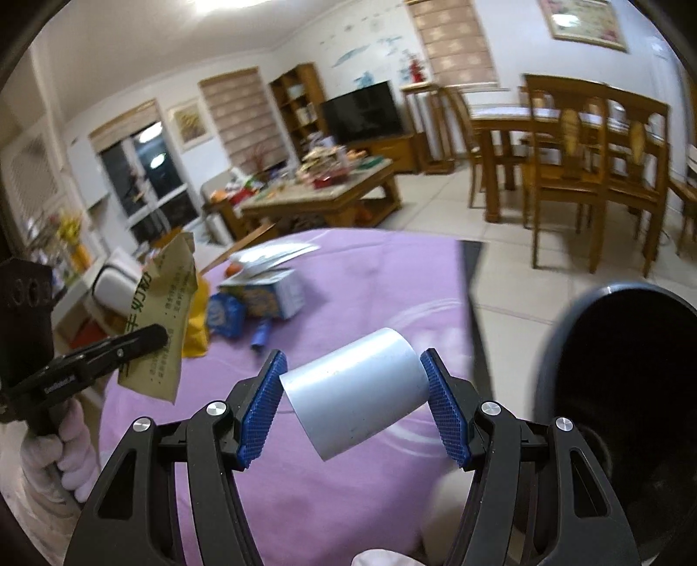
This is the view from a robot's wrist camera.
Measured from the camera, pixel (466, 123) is 1622mm away.
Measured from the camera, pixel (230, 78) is 2887mm away.
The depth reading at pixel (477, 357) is 212mm.
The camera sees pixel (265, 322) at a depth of 337mm.
